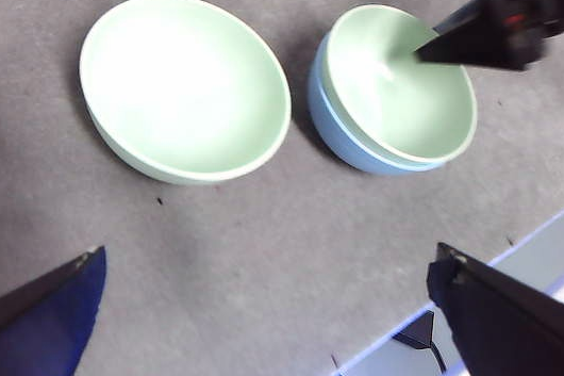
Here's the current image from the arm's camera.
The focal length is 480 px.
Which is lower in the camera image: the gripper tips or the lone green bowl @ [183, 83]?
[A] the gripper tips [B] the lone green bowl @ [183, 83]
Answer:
A
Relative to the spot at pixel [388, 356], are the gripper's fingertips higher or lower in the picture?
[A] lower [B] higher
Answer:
B
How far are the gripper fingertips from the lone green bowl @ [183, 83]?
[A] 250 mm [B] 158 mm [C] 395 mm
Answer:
A
